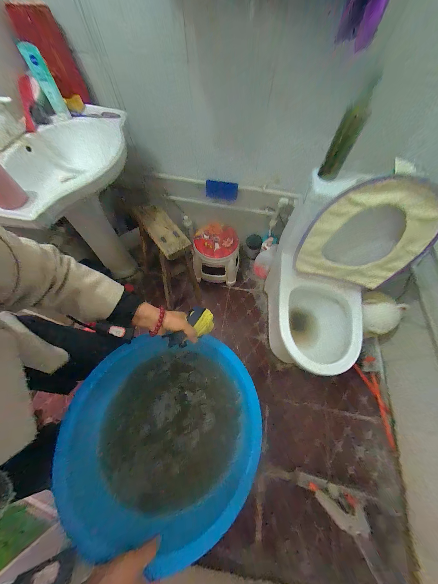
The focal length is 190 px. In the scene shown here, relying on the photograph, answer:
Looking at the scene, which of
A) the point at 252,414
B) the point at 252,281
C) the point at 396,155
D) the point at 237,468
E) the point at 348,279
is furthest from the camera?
the point at 252,281

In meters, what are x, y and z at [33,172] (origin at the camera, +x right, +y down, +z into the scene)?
(-0.691, -0.443, 0.704)

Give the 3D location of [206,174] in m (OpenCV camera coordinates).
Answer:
(-0.062, -0.598, 0.966)

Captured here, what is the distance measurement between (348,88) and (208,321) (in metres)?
0.853

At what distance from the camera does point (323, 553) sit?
0.762m

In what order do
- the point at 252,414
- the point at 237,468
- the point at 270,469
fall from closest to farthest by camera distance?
the point at 237,468 → the point at 252,414 → the point at 270,469

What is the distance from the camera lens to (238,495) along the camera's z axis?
415 millimetres

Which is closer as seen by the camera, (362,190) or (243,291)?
(362,190)

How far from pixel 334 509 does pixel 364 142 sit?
1.313 metres

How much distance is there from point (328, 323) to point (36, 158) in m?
1.387

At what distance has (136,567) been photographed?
0.304 m

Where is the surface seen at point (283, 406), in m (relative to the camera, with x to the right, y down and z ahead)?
(0.349, 0.617, 1.015)

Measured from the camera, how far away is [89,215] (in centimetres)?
88.7

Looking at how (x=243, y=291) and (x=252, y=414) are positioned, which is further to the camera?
(x=243, y=291)

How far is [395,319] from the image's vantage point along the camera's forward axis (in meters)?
0.899

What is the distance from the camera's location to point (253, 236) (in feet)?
4.227

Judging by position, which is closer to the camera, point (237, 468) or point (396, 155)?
point (237, 468)

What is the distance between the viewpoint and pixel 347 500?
31.43 inches

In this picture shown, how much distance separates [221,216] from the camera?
1.239 metres

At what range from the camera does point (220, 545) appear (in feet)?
2.695

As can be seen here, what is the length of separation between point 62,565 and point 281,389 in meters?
0.978

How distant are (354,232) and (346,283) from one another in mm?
225

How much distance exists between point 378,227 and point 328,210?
0.255 metres
